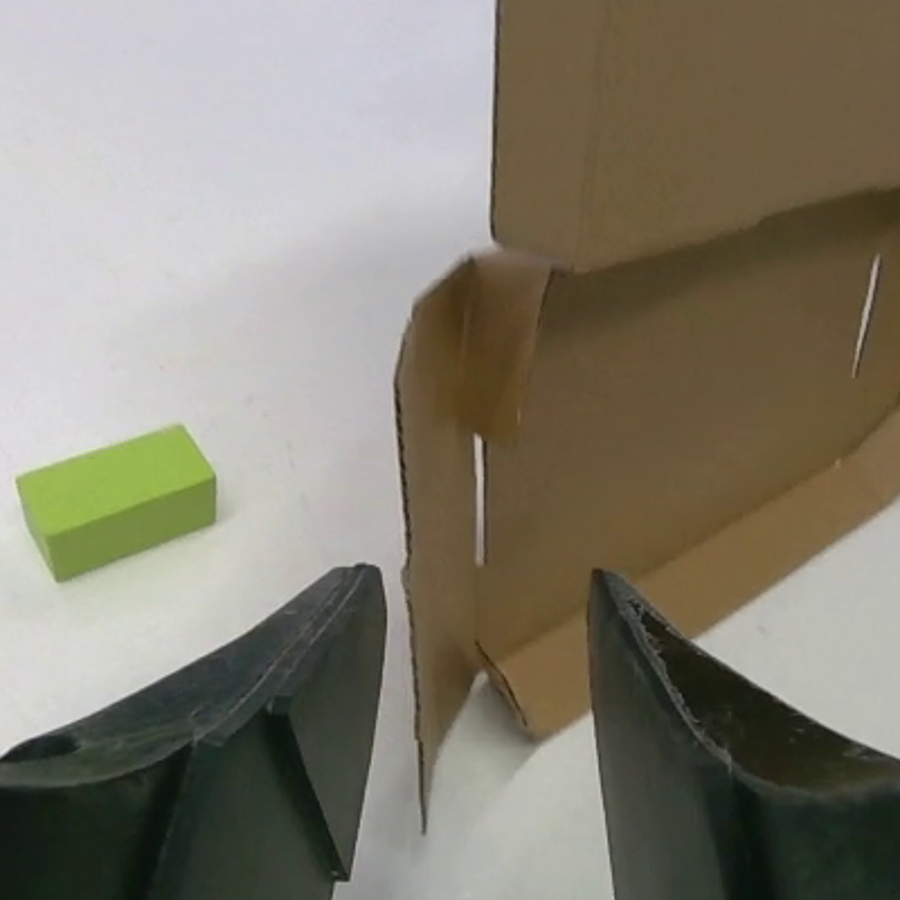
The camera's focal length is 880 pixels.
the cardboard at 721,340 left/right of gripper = right
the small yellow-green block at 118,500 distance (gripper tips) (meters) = 0.150
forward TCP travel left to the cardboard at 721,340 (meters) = 0.123
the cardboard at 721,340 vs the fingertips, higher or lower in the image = higher
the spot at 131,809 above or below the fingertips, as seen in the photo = below
